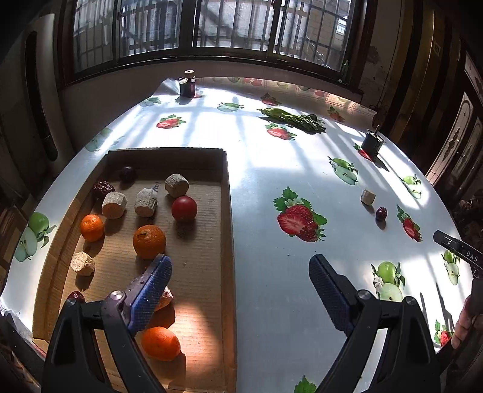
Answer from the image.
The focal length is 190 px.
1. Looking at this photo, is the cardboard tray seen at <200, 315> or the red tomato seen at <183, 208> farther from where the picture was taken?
red tomato
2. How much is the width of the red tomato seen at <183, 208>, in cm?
2.9
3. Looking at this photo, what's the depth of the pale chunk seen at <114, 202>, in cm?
18.5
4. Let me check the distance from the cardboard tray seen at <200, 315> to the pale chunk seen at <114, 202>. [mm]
158
